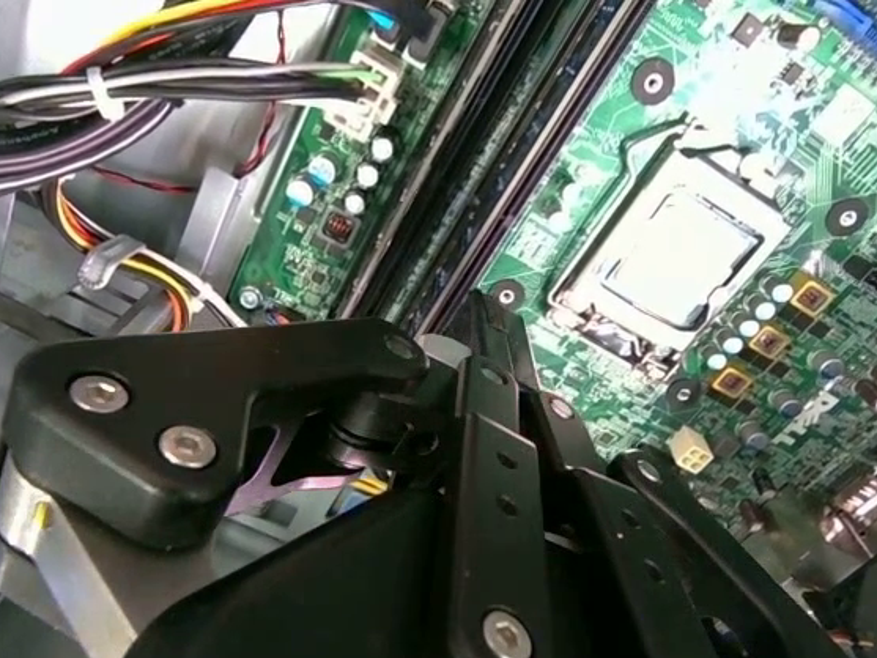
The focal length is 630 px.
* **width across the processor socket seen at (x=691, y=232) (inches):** 2.3
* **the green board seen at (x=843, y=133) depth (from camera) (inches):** 6.9
